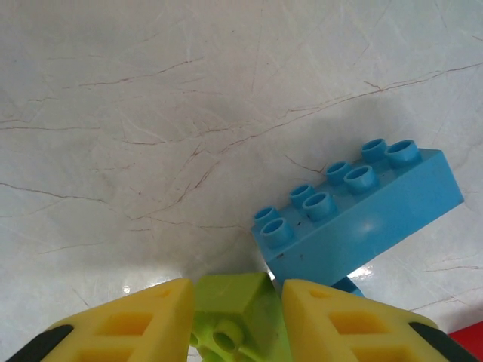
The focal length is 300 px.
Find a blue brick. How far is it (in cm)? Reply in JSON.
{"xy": [355, 207], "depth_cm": 8.9}
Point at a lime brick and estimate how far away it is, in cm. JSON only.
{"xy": [235, 312], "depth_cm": 8.7}
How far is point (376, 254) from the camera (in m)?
0.09
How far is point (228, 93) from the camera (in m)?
0.11
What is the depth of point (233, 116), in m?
0.11
